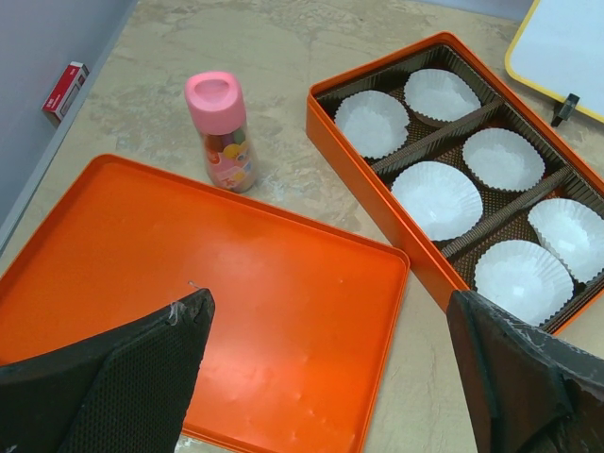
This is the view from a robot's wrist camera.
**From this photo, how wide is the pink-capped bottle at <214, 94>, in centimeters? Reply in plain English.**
Measured across, the pink-capped bottle at <214, 94> comes to 3.6 centimeters.

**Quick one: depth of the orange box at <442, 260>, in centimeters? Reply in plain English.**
The camera sees the orange box at <442, 260> at a depth of 33.8 centimeters.

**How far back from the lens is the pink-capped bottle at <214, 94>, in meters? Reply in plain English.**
From where the picture was taken, the pink-capped bottle at <214, 94> is about 0.302 meters away.

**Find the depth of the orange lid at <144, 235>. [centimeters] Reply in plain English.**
The range from the camera to the orange lid at <144, 235> is 37.1 centimeters.

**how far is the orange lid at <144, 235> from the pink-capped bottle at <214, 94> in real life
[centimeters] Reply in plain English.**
As the crow flies, the pink-capped bottle at <214, 94> to the orange lid at <144, 235> is 15.5 centimeters.

